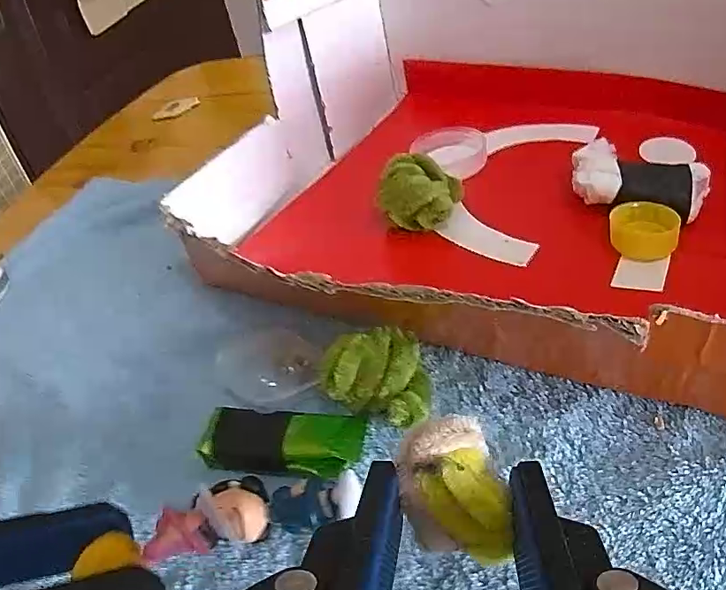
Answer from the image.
**Question:** Of the spot at 569,81 and the spot at 245,522, which one is farther from the camera?
[A] the spot at 245,522
[B] the spot at 569,81
**Answer:** [B] the spot at 569,81

**Question:** Of the spot at 373,310 and the spot at 680,63, which one is farther from the camera?
[A] the spot at 680,63
[B] the spot at 373,310
**Answer:** [A] the spot at 680,63

**Question:** Of the spot at 303,459 and the spot at 263,298, which one is farther from the camera?
[A] the spot at 263,298
[B] the spot at 303,459
**Answer:** [A] the spot at 263,298

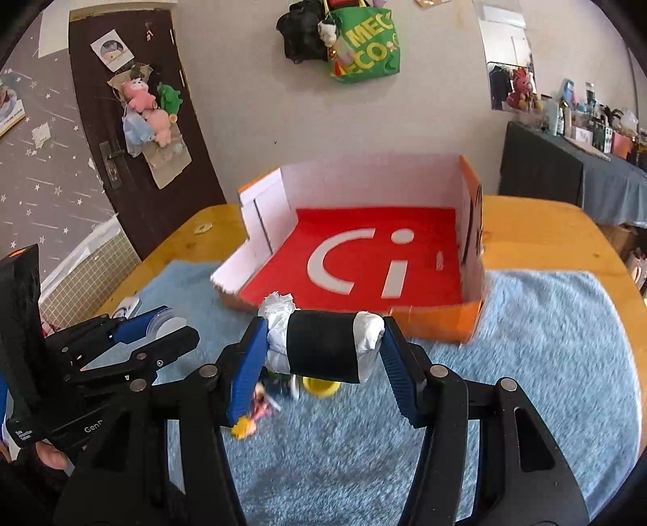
**Question:** Of the spot at 424,170 and the spot at 319,66, which one is farther from the camera?
[A] the spot at 319,66
[B] the spot at 424,170
**Answer:** [A] the spot at 319,66

**Question:** Of the spot at 380,210 and the spot at 400,102, which one is farther from the camera?
[A] the spot at 380,210
[B] the spot at 400,102
**Answer:** [B] the spot at 400,102

**Question:** Of the spot at 463,320 and the spot at 275,266, which one is farther from the camera?
[A] the spot at 463,320
[B] the spot at 275,266
**Answer:** [B] the spot at 275,266

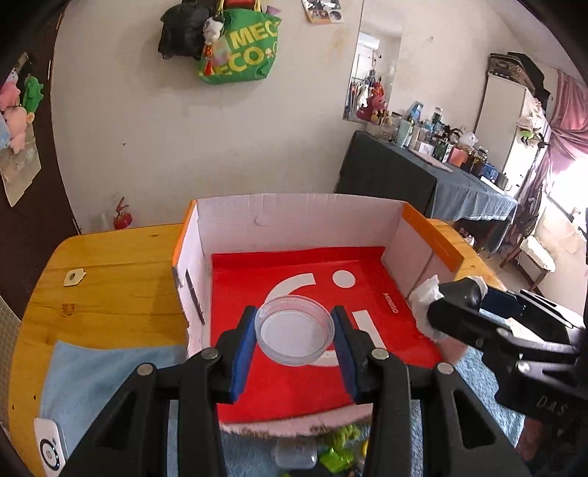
**Question:** Of the spot at 283,430 and the spot at 429,88, which one is farther from the camera?
[A] the spot at 283,430
[B] the spot at 429,88
**Answer:** [B] the spot at 429,88

**Question:** Of the spot at 168,290 and the spot at 301,117, which one is farther from the camera?
[A] the spot at 168,290
[B] the spot at 301,117
**Answer:** [B] the spot at 301,117

**Question:** Of the spot at 269,339 and the spot at 365,133, which one is farther from the camera?
[A] the spot at 365,133
[B] the spot at 269,339
**Answer:** [A] the spot at 365,133

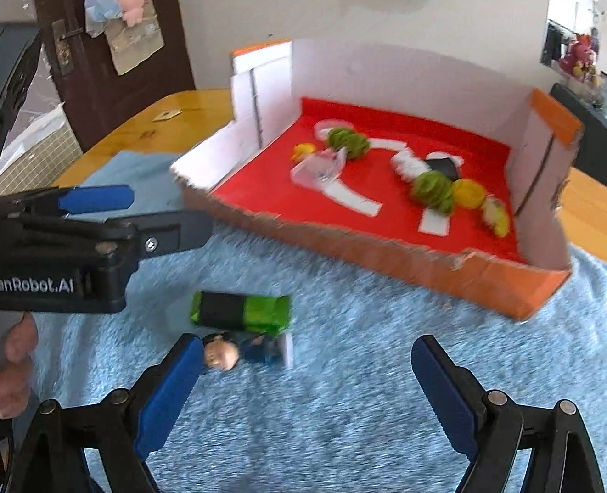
**Question:** Of the spot at 362,259 and the spot at 410,457, which one is farther from the camera?
[A] the spot at 410,457
[B] the spot at 362,259
**Answer:** [B] the spot at 362,259

**Question:** Of the spot at 398,174 and the spot at 208,484, which one is farther from the camera?
[A] the spot at 398,174
[B] the spot at 208,484
**Answer:** [A] the spot at 398,174

**Question:** Of the spot at 411,120 and the spot at 418,407, which one is farther from the camera?
[A] the spot at 411,120
[B] the spot at 418,407
**Answer:** [A] the spot at 411,120

